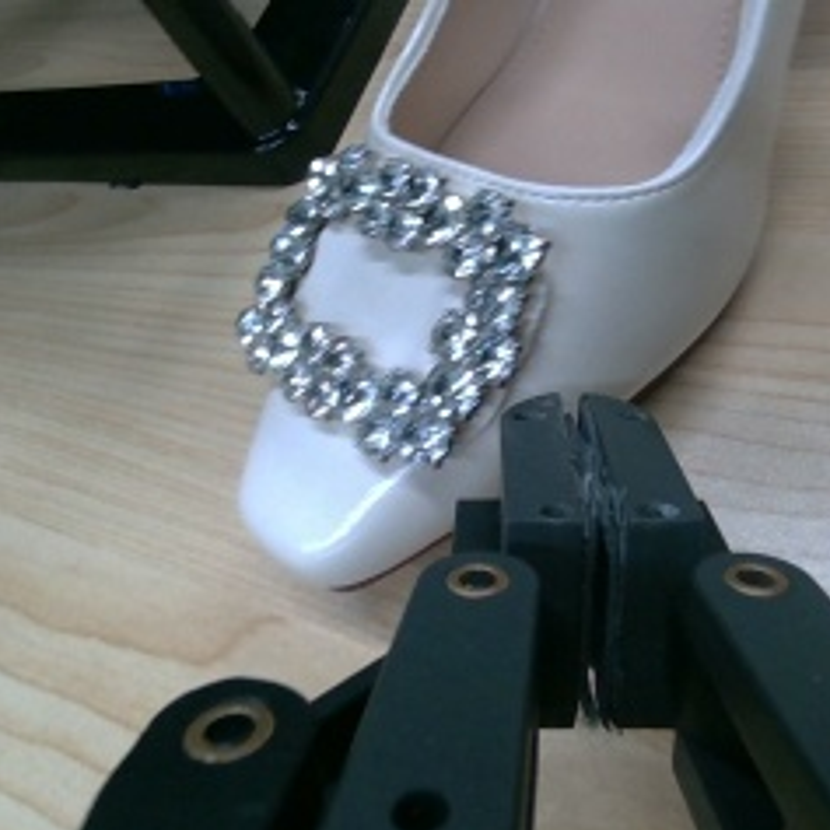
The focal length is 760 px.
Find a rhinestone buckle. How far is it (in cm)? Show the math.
Position in the image: (404, 411)
Opposite edges: (344, 422), (447, 180)
Apparent size = √((447 - 344)² + (422 - 180)²) = 263 px
Physical size ≈ 4.0 cm
Depth = focal length · physical size / apparent size = 760 · 4.0 / 263 = 11.6 cm
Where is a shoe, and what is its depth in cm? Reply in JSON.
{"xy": [509, 257], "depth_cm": 10.7}
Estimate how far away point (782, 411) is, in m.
0.132
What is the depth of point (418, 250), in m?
0.115
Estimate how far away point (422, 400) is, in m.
0.110
